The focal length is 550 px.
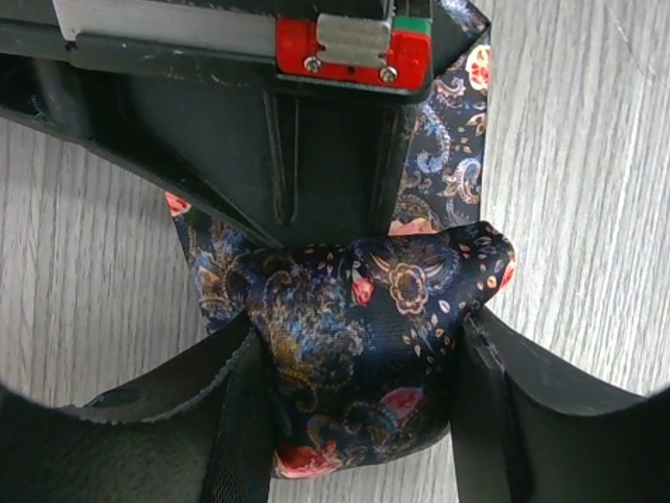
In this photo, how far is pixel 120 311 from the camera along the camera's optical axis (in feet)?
0.525

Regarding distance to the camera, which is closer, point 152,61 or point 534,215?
point 152,61

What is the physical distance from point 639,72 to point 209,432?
6.13 inches

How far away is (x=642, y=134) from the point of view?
0.159 m

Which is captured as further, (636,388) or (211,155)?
(636,388)

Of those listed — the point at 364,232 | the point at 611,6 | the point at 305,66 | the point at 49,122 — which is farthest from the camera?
the point at 611,6

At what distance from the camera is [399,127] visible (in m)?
0.096

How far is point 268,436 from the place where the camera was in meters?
0.119

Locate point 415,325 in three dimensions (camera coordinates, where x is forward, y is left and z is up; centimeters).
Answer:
(11.1, -1.6, -1.5)

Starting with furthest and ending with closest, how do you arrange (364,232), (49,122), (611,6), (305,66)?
1. (611,6)
2. (364,232)
3. (49,122)
4. (305,66)

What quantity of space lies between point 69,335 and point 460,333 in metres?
0.110

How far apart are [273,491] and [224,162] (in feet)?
0.347

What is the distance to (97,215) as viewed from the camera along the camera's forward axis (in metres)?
0.156

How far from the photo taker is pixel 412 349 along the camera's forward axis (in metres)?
0.110

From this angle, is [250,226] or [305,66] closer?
[305,66]

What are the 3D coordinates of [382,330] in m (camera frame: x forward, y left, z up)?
(0.108, -0.009, -0.015)

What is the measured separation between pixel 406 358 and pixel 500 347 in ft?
0.068

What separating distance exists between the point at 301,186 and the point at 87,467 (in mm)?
73

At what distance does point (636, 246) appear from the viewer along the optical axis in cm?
16.4

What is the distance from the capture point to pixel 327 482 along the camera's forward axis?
0.558 ft

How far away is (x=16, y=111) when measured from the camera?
0.095 metres

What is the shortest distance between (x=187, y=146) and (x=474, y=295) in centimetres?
6.6

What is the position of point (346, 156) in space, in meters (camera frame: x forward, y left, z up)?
(0.108, -0.002, 0.019)
